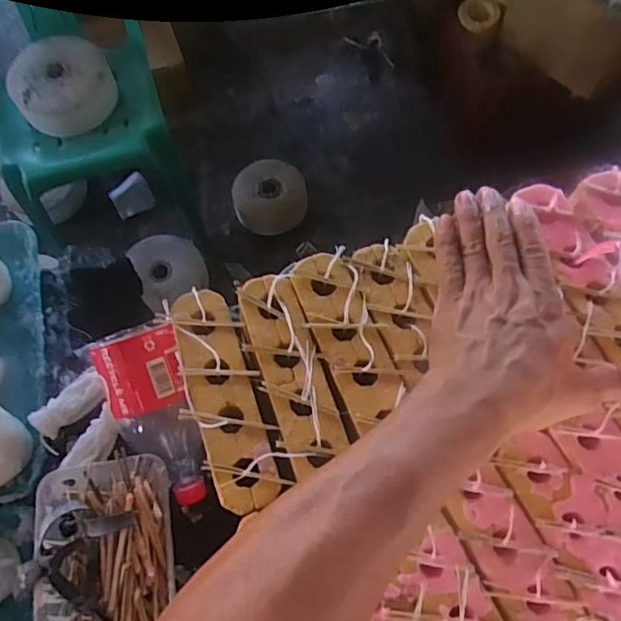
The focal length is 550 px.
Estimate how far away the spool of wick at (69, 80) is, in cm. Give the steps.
Opposite edges: (5, 86), (117, 86)
Actual size ~ 24.8 cm
Apparent size = 117 - 5 = 112 px
Distance from the camera = focal length * actual size / apparent size = 550 * 24.8 / 112 = 121.8 cm
